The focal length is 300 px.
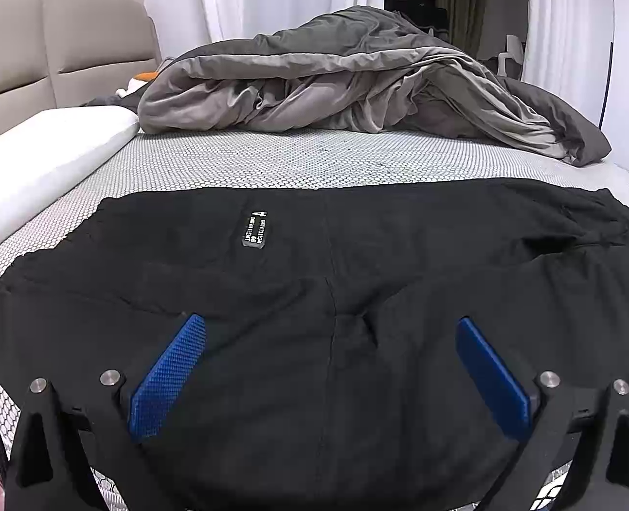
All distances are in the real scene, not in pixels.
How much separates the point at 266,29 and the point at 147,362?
6.507 feet

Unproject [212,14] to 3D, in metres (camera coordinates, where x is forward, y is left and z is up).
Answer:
(1.264, 0.634, 1.395)

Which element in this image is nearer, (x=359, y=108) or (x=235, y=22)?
(x=359, y=108)

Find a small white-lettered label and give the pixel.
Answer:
(256,229)

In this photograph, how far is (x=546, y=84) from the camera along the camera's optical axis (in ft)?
4.879

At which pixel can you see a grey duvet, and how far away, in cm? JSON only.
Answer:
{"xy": [362, 82], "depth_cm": 69.4}

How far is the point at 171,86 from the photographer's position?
0.622 m

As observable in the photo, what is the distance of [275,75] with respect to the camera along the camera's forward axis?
0.644 meters

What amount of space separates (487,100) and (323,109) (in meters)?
0.503

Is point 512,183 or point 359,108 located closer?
point 512,183

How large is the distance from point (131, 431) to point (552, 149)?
1217mm

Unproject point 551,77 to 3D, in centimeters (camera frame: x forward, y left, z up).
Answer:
(142.9, -181.0, 131.9)

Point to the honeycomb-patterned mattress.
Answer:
[289,160]

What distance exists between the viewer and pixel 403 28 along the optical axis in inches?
26.98

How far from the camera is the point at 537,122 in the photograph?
75.3 cm

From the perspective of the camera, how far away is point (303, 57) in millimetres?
617

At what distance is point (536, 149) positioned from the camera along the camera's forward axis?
785 mm

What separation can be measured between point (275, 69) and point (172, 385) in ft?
2.410

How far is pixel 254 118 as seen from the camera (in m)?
0.717

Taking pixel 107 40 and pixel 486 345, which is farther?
pixel 107 40
